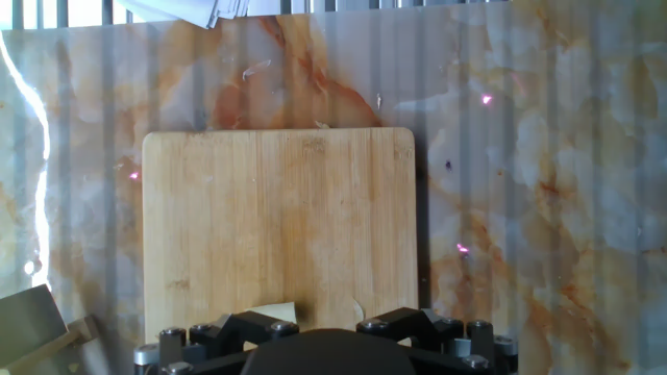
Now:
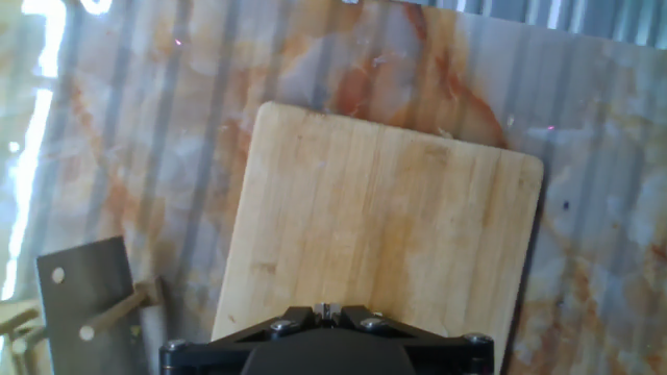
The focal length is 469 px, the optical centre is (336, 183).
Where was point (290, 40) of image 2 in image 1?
[161, 74]
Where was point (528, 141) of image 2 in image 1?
[400, 114]
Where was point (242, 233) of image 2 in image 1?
[152, 258]
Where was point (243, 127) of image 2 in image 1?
[136, 161]
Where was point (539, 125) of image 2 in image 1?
[407, 98]
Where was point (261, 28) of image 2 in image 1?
[132, 70]
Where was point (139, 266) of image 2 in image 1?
[70, 308]
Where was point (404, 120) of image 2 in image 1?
[283, 121]
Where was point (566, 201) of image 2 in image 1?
[447, 161]
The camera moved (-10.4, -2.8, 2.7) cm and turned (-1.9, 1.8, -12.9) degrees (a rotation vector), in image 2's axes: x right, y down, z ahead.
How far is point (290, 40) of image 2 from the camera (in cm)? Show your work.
In image 1: (161, 74)
Lens distortion: small
With the camera's turn undone = (161, 74) rotated by (1.9, -1.8, 12.9) degrees = (174, 17)
Shift in x = 174 - 290 = -116 px
Pixels from centre = 174 - 336 = -162 px
Depth = (focal length * move right - pixels from centre * move ahead) / shift = (469 * (-10.4) - (-162) * 2.7) / (-116) = (-4877.6 - (-437.4)) / (-116) = -4440.2 / (-116) = 38.3 cm
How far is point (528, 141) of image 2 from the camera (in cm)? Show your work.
In image 1: (400, 114)
Lens distortion: small
With the camera's turn undone = (400, 114) rotated by (1.9, -1.8, 12.9) degrees = (401, 113)
Shift in x = 401 - 528 = -127 px
Pixels from centre = 401 - 336 = 65 px
Depth = (focal length * move right - pixels from centre * move ahead) / shift = (469 * (-10.4) - 65 * 2.7) / (-127) = (-4877.6 - 175.5) / (-127) = -5053.1 / (-127) = 39.8 cm
